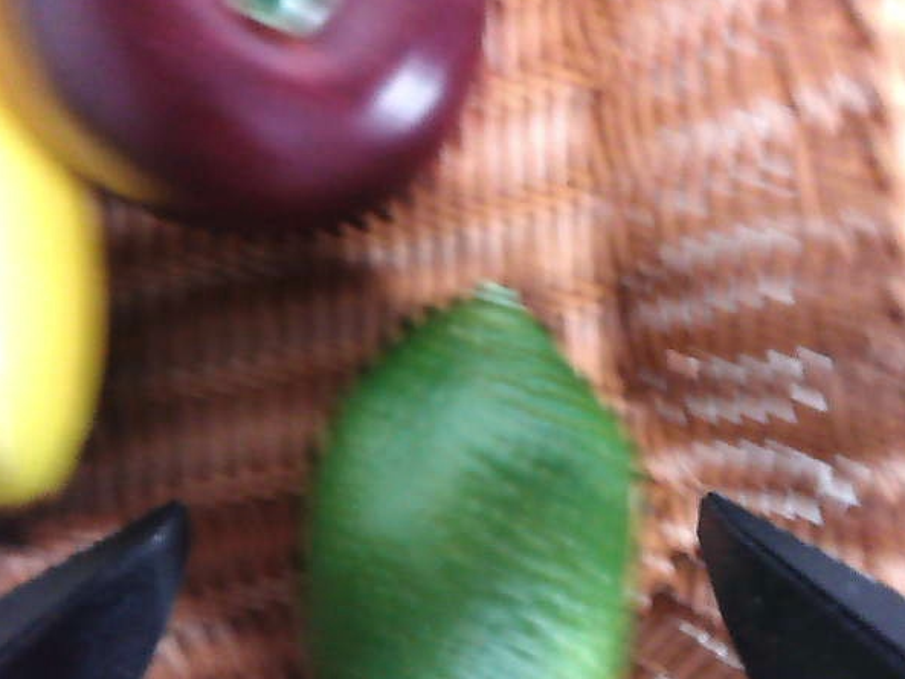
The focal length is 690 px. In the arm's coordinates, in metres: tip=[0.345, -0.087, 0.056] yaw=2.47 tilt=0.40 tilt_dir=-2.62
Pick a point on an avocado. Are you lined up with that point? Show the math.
Avocado: pixel (473, 508)
Going straight down, the gripper lands at: (451, 516)
Offset right in the image ≈ 0.000 m
Offset up in the image ≈ 0.006 m
Image right, in the arm's axes = (cos(yaw), sin(yaw)) = (cos(2.47), sin(2.47)) = (-0.783, 0.622)
Image up, in the arm's axes = (-sin(yaw), cos(yaw)) = (-0.622, -0.783)
Move = offset right * image right + offset up * image up = 0.000 * (-0.783, 0.622) + 0.006 * (-0.622, -0.783) = (-0.004, -0.005) m
New position = tip + move = (0.345, -0.087) + (-0.004, -0.005) = (0.341, -0.092) m
Length of the move = sqrt((-0.004)^2 + (-0.005)^2) = 0.006 m
Lined up (within 0.02 m)? 0.006 < 0.02, so yes
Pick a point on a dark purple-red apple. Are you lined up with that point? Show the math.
Dark purple-red apple: pixel (252, 90)
Going straight down, the gripper lands at: (451, 516)
Offset right in the image ≈ -0.029 m
Offset up in the image ≈ 0.060 m
Image right, in the arm's axes = (cos(yaw), sin(yaw)) = (cos(2.47), sin(2.47)) = (-0.783, 0.622)
Image up, in the arm's axes = (-sin(yaw), cos(yaw)) = (-0.622, -0.783)
Move = offset right * image right + offset up * image up = -0.029 * (-0.783, 0.622) + 0.060 * (-0.622, -0.783) = (-0.015, -0.065) m
New position = tip + move = (0.345, -0.087) + (-0.015, -0.065) = (0.330, -0.152) m
Length of the move = sqrt((-0.015)^2 + (-0.065)^2) = 0.067 m
Lined up (within 0.02 m)? 0.067 >= 0.02, so no
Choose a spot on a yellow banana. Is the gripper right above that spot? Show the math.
Yellow banana: pixel (16, 333)
Going straight down, the gripper lands at: (451, 516)
Offset right in the image ≈ -0.065 m
Offset up in the image ≈ 0.033 m
Image right, in the arm's axes = (cos(yaw), sin(yaw)) = (cos(2.47), sin(2.47)) = (-0.783, 0.622)
Image up, in the arm's axes = (-sin(yaw), cos(yaw)) = (-0.622, -0.783)
Move = offset right * image right + offset up * image up = -0.065 * (-0.783, 0.622) + 0.033 * (-0.622, -0.783) = (0.030, -0.066) m
New position = tip + move = (0.345, -0.087) + (0.030, -0.066) = (0.375, -0.153) m
Length of the move = sqrt(0.030^2 + (-0.066)^2) = 0.072 m
Lined up (within 0.02 m)? 0.072 >= 0.02, so no
